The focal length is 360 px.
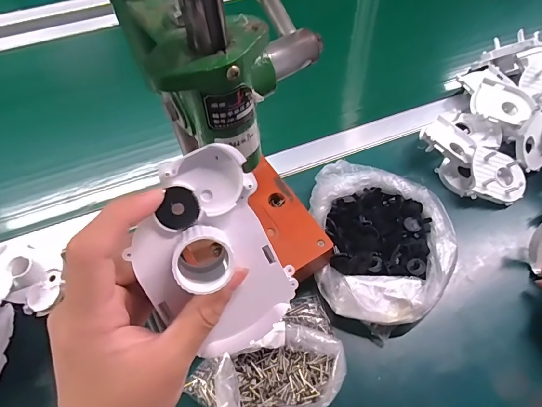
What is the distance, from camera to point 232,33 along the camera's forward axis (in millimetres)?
205

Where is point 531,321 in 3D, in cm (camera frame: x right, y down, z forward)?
(28.6, 13.0, 37.4)

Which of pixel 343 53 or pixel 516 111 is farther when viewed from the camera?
pixel 343 53

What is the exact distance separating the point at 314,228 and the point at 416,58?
2.729ft

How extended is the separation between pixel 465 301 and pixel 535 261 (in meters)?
0.095

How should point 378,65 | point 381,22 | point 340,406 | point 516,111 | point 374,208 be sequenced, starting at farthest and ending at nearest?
point 378,65
point 381,22
point 516,111
point 374,208
point 340,406

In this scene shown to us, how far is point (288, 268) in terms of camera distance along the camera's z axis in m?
0.199

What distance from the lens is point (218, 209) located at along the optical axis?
17.7 cm

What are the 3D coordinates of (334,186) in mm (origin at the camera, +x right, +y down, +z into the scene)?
(76, -20, 424)

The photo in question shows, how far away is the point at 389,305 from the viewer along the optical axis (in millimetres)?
347

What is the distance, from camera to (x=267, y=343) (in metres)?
0.342

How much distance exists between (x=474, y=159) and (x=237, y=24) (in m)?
0.361

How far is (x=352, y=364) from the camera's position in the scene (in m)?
0.351

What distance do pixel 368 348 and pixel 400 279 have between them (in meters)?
0.078

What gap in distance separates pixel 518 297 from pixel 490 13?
61.7cm

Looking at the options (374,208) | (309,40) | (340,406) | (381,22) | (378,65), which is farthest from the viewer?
(378,65)

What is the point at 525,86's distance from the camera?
50.2 cm

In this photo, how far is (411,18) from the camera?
876 mm

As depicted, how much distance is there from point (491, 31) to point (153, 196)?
0.865 metres

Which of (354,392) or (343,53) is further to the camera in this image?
(343,53)

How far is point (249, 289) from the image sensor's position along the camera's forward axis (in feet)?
0.633

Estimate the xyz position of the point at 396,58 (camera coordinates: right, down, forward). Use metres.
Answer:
(0.366, -0.422, 1.015)

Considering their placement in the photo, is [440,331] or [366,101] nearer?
[440,331]
